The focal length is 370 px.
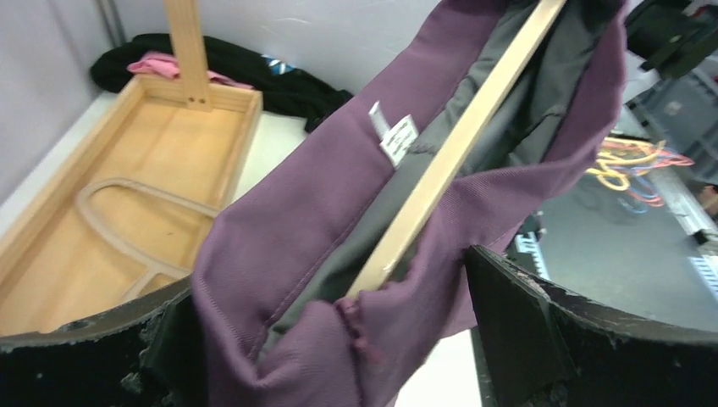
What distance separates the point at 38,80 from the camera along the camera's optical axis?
1.888ft

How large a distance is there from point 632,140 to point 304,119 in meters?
0.854

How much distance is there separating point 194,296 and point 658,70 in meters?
0.586

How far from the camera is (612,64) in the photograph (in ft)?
0.464

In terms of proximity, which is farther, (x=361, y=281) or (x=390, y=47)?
(x=390, y=47)

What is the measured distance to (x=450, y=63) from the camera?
7.86 inches

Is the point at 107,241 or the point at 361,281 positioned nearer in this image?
the point at 361,281

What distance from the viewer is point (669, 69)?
45.1 cm

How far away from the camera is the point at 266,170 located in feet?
2.188

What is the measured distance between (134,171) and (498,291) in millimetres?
655

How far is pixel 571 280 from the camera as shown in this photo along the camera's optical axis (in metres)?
0.632

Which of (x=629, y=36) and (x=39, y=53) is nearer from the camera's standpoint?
(x=629, y=36)

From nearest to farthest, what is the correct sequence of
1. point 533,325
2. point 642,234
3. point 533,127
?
point 533,325 → point 533,127 → point 642,234

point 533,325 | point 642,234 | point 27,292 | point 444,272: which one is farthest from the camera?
point 642,234

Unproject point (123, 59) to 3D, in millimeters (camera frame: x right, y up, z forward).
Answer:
(-466, 279, 697)

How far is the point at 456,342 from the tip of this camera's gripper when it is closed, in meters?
0.436

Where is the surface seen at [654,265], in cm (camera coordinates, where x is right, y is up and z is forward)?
(55.5, -11.6, 69.1)

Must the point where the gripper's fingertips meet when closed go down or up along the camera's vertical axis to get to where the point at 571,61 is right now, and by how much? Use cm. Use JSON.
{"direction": "up", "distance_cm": 7.8}

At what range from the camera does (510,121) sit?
0.534 feet

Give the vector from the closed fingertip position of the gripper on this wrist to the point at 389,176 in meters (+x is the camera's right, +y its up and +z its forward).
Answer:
(0.013, 0.031, 0.013)

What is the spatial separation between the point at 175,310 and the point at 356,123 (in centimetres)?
10.5

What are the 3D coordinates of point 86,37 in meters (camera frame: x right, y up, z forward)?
(-0.515, 0.309, 0.669)

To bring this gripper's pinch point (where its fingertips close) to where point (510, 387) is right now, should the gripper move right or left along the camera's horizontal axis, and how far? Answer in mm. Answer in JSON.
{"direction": "right", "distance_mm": 43}

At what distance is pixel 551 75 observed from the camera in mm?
155

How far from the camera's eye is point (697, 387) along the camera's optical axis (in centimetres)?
5.0

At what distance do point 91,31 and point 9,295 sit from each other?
500 mm

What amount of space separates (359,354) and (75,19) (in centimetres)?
82.7
